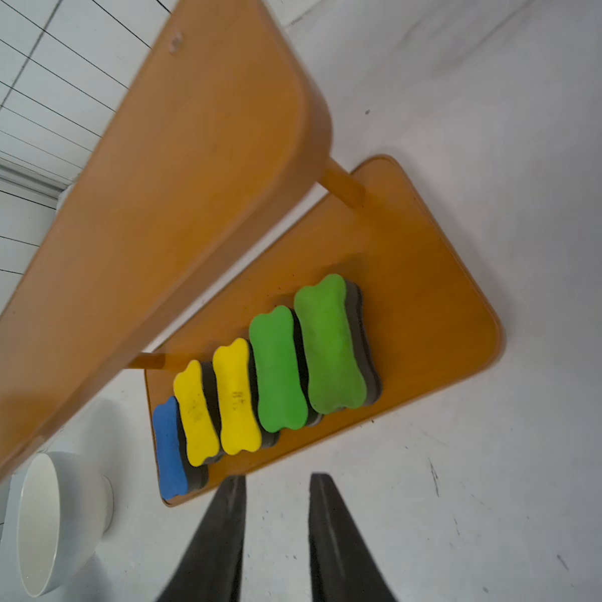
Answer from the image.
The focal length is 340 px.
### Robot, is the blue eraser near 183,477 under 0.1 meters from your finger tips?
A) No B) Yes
A)

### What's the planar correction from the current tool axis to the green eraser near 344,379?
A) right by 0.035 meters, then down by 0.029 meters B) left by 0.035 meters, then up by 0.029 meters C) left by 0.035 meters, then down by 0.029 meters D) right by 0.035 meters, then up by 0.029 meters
A)

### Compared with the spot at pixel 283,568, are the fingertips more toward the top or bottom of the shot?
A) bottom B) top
B)

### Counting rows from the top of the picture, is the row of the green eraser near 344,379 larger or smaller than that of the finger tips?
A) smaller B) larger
A)

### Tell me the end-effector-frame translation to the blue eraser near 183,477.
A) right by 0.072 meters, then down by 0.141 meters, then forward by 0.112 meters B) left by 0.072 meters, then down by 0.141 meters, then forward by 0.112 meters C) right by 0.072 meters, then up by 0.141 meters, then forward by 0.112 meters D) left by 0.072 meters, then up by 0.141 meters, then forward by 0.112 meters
B)

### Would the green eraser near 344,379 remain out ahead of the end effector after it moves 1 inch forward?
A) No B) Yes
B)

